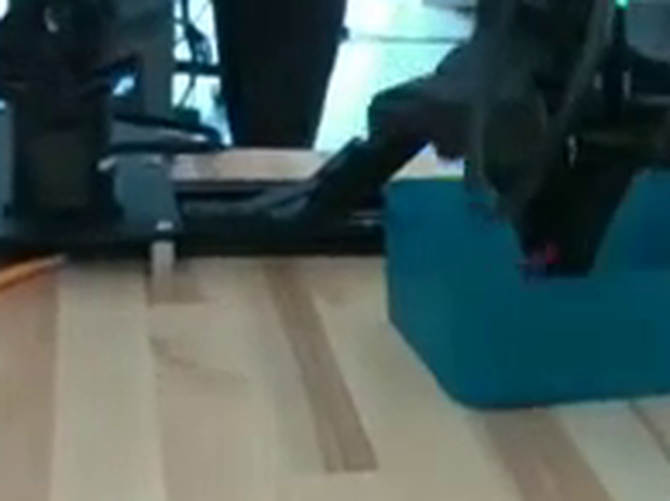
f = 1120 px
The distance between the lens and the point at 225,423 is 46.8 cm.
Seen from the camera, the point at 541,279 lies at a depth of 47.6 cm.
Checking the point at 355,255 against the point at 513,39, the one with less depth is the point at 513,39.
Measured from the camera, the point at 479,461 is 46.0 cm away.
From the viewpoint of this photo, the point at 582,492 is 44.5 cm away.
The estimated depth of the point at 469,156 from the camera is 46.6 cm.
